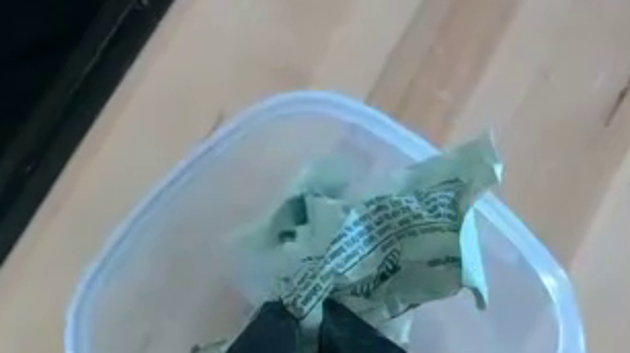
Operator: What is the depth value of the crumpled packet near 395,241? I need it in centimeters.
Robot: The crumpled packet near 395,241 sits about 11.7 cm away.
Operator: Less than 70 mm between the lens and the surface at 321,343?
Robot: no
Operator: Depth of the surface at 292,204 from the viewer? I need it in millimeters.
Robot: It's 163 mm away.
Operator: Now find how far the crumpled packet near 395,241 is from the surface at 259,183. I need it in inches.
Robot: ~2.9 in
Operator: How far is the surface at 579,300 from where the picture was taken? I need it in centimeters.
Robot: That's 17.7 cm.
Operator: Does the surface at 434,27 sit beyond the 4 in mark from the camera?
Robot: yes
